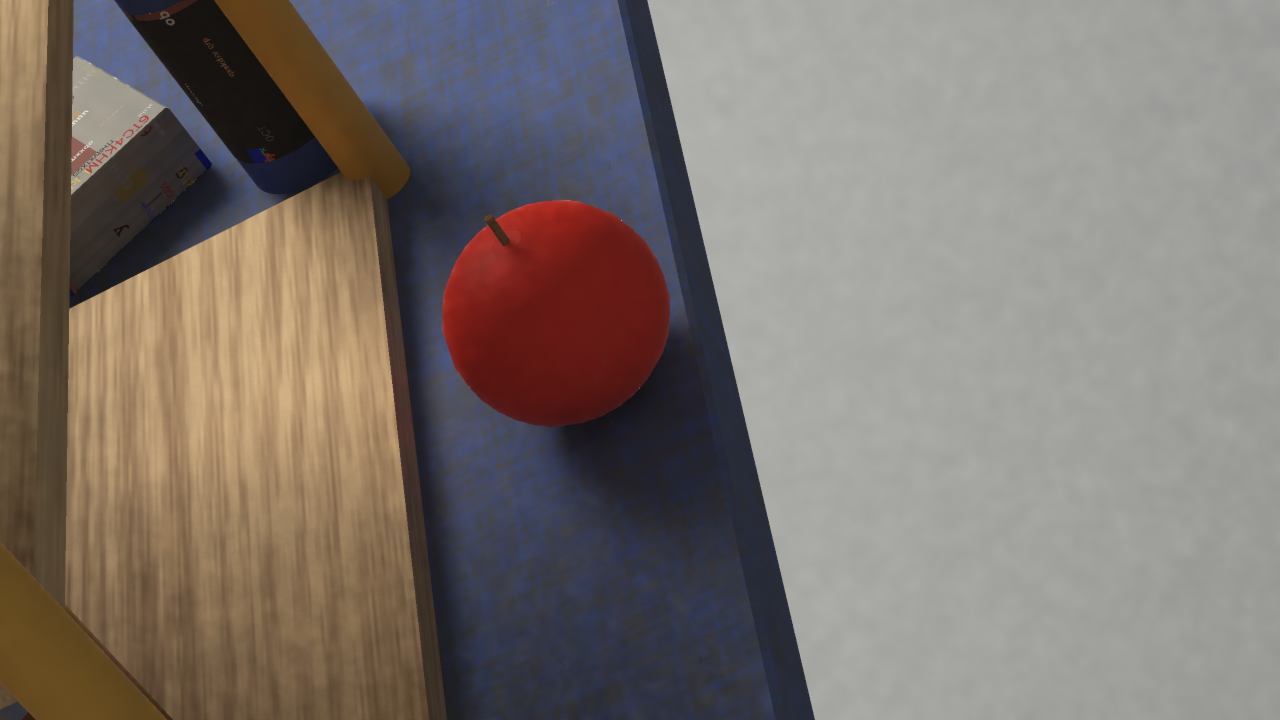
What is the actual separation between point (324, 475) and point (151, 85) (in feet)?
0.89

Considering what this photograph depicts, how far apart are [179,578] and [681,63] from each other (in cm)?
174.2

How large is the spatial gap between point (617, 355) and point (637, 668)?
92mm

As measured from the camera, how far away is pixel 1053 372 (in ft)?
7.10

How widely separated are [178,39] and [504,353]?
207 mm

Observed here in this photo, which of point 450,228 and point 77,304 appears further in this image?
point 77,304

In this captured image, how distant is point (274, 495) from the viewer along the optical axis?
0.92 meters

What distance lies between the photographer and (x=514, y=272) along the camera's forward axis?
856 millimetres

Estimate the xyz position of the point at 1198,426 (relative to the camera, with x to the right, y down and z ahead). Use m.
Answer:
(0.368, 0.044, 2.065)

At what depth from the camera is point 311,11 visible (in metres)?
1.12

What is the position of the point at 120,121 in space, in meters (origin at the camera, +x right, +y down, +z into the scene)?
(-0.177, -0.081, 1.068)

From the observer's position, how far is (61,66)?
2.569 feet

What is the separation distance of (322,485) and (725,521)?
0.14m

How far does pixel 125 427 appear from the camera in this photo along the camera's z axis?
0.98 m

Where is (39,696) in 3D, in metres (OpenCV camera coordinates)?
(-0.118, 0.066, 0.614)

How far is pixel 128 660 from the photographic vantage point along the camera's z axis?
89.7 centimetres

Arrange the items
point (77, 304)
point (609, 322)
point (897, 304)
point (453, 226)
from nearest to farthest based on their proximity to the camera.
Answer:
1. point (609, 322)
2. point (453, 226)
3. point (77, 304)
4. point (897, 304)

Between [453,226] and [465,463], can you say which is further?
[453,226]

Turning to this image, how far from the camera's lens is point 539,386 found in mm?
858

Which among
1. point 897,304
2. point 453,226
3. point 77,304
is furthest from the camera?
point 897,304

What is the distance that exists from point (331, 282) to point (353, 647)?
0.16 meters

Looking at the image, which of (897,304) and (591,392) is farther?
(897,304)

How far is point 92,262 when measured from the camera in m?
1.06
